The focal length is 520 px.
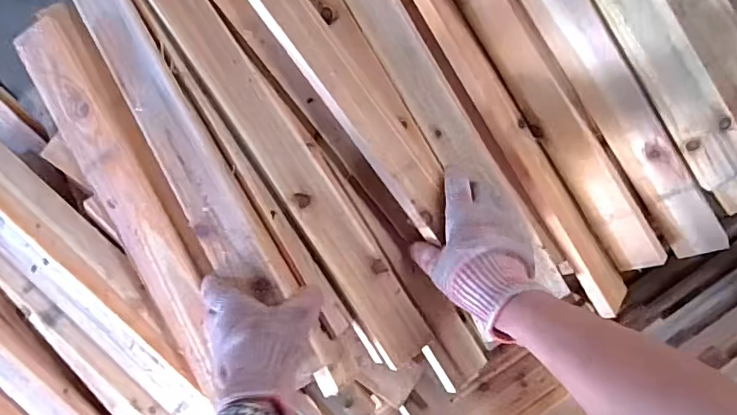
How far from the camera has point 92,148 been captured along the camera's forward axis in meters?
0.542

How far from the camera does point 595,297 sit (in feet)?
1.911

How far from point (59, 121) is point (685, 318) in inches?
29.94

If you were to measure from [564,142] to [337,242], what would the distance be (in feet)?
0.907

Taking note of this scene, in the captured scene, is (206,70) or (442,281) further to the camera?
(206,70)

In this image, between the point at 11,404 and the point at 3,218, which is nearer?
the point at 3,218

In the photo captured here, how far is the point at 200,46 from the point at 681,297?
26.92 inches

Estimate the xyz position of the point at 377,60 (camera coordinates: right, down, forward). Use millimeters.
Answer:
(10, -160, 558)

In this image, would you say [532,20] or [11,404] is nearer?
[532,20]

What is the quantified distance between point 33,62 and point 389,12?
0.381m

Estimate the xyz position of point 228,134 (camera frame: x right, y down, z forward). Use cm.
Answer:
(-14.3, -7.5, 53.2)

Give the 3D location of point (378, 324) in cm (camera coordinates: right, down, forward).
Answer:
(1.0, 11.4, 51.3)

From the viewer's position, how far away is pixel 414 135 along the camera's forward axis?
0.555m

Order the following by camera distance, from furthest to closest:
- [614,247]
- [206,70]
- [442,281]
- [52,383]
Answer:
[52,383] > [614,247] > [206,70] > [442,281]

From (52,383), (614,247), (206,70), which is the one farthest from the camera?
(52,383)

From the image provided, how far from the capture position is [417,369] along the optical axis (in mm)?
582

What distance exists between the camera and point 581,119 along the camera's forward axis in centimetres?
54.6

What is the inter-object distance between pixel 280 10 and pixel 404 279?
12.07 inches

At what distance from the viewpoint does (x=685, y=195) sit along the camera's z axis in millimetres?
543

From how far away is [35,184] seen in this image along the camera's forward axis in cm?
57.6

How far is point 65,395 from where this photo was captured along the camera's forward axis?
27.08 inches

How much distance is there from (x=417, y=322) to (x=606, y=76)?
0.311 metres

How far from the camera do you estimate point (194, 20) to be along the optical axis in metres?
0.541
